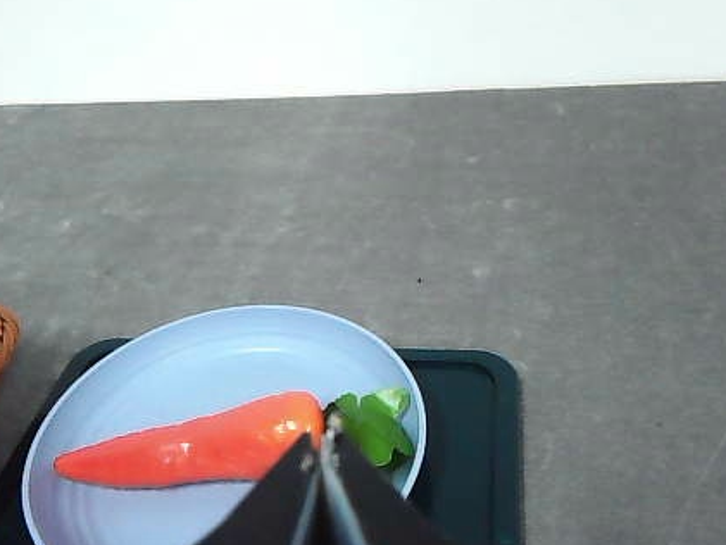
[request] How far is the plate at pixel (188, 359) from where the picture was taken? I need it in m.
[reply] 0.453 m
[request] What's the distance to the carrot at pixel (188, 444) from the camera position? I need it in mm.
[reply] 373 mm
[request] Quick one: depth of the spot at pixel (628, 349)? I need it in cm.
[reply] 45.5 cm
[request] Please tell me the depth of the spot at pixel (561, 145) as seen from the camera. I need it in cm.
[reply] 65.2 cm
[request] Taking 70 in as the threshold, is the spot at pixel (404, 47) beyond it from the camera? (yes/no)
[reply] No
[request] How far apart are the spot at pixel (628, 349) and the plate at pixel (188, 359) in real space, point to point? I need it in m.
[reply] 0.255 m
